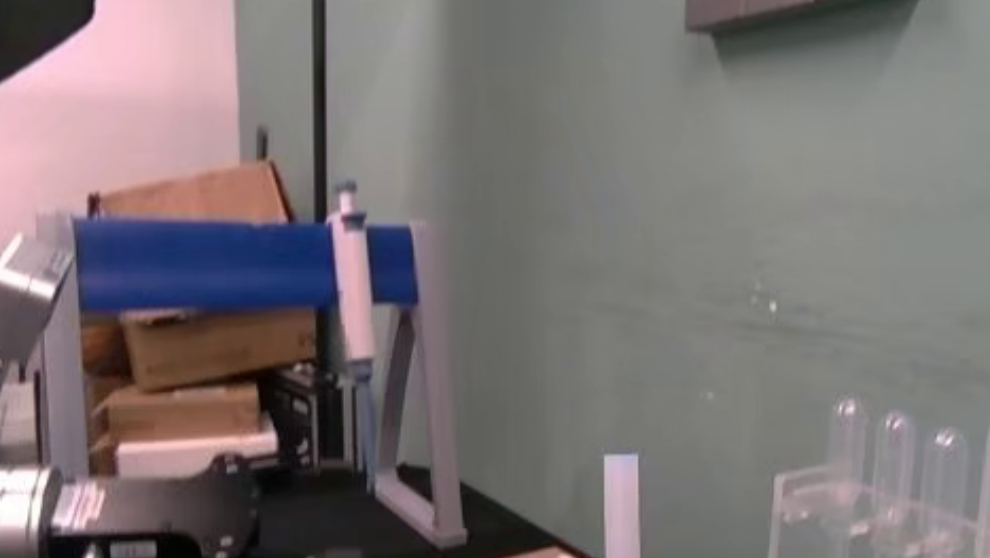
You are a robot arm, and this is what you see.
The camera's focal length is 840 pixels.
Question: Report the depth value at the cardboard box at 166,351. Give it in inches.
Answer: 70.5

